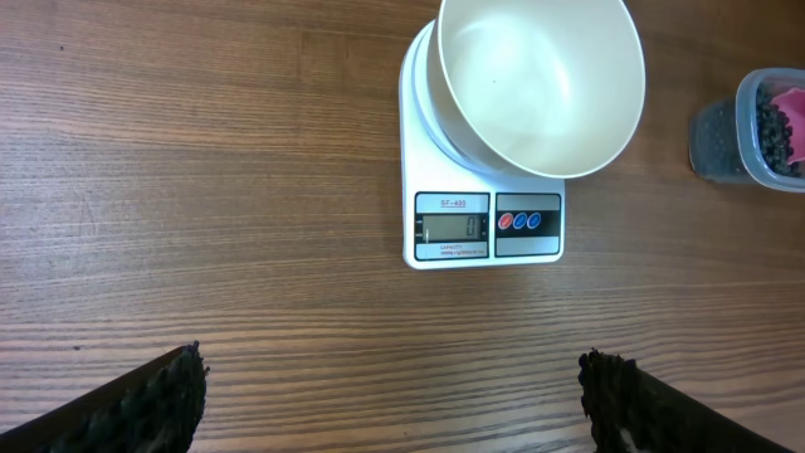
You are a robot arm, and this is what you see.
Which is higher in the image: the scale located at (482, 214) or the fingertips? The scale located at (482, 214)
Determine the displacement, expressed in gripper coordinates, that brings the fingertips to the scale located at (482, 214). Right by 6.6 cm, then down by 6.8 cm, then forward by 24.1 cm
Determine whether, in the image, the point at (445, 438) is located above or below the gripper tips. Below
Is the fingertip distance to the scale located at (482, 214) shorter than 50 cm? Yes
